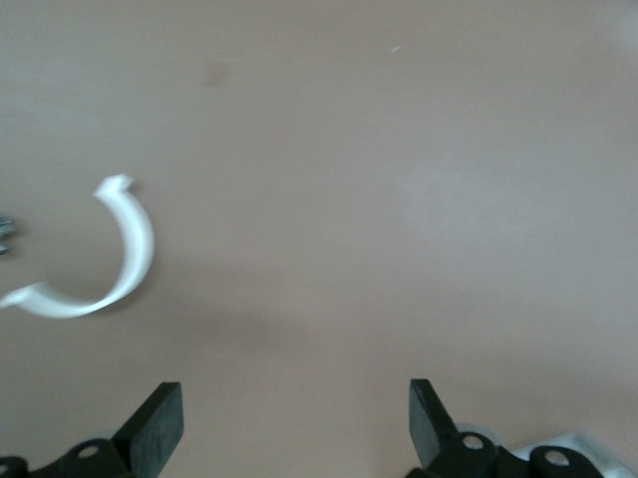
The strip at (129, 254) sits 467 millimetres from the camera.
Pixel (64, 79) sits 451 millimetres from the camera.
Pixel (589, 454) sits 479 millimetres from the camera.
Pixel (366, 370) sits 490 millimetres from the camera.
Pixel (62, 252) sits 464 millimetres from the camera.
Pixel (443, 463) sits 96 millimetres from the camera.
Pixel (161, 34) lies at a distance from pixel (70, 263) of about 296 millimetres.
